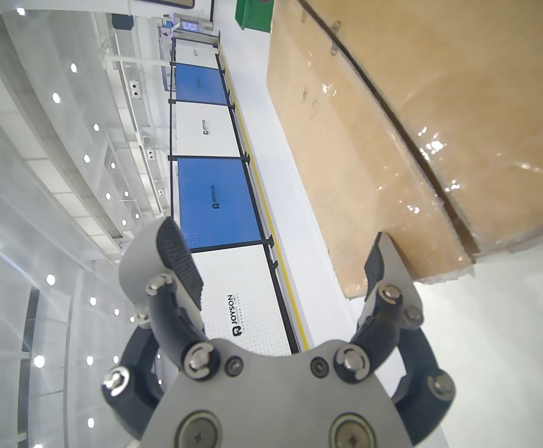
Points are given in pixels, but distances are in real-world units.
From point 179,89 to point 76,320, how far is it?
432.14 inches

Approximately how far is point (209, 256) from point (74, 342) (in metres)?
10.969

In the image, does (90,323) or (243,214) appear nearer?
(243,214)

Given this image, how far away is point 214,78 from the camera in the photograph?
13.278 feet

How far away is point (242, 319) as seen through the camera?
199.9cm

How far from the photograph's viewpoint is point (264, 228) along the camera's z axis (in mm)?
2673

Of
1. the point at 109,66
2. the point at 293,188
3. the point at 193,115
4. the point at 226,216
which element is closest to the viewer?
the point at 293,188

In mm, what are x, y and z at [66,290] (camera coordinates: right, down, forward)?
(-9233, 2912, 8244)

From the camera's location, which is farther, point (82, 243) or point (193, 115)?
point (82, 243)

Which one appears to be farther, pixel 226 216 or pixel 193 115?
pixel 193 115

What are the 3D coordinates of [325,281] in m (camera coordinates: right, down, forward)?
(0.371, 0.447, 1.576)

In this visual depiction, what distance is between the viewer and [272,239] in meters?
2.531

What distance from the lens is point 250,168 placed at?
3078mm

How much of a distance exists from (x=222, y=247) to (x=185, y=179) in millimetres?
1086

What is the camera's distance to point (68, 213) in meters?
8.623

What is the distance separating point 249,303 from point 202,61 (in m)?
5.144

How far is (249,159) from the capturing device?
3.136 meters

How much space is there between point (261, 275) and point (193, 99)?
334.8 cm

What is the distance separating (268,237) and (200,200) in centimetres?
98.3

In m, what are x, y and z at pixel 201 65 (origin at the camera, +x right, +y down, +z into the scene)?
(-1.638, -3.408, 4.191)

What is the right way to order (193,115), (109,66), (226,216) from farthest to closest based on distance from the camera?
(109,66)
(193,115)
(226,216)

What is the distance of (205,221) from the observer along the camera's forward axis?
2419 millimetres

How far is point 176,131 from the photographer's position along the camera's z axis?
3.043 meters
